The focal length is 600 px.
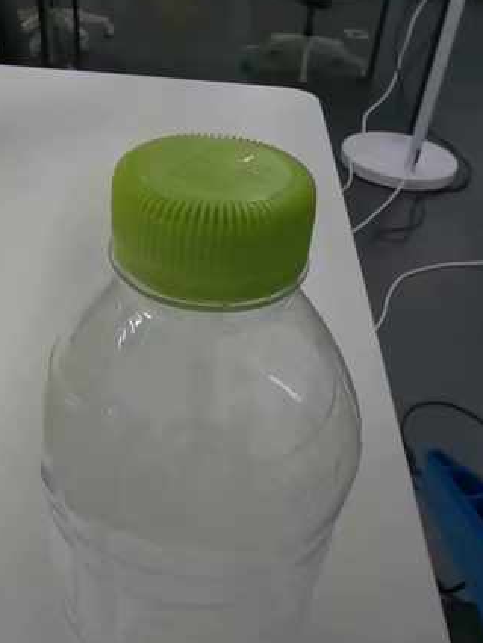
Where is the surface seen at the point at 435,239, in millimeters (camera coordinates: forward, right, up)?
(1944, 623, 265)

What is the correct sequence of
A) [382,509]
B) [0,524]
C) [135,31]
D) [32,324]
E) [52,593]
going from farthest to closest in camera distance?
[135,31] → [32,324] → [382,509] → [0,524] → [52,593]

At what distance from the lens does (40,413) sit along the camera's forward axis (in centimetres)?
31.0

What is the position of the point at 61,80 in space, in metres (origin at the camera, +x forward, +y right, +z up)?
(0.714, -0.223, 0.299)

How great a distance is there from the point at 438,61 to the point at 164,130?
1.647m

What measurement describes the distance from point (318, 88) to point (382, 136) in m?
0.764

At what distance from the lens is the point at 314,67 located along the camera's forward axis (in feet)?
10.838

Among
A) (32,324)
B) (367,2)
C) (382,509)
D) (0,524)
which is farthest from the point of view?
(367,2)

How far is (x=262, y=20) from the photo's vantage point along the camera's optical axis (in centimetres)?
407.9

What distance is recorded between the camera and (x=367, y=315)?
0.405 meters

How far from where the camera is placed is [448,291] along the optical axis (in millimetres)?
1719

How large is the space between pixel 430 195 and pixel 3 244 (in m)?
1.997

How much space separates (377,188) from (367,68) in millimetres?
1464

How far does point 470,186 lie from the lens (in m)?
2.263

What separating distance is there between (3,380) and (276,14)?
4.564m

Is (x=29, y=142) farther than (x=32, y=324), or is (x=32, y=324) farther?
(x=29, y=142)

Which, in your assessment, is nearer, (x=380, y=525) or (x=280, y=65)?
(x=380, y=525)

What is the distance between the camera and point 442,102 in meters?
3.002

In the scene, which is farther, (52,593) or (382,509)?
(382,509)

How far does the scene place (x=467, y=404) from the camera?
4.510 ft

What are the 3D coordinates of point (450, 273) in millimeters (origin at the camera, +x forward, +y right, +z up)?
(1798, 620, 146)

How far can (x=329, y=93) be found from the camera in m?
3.002

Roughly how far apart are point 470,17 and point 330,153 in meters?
4.894
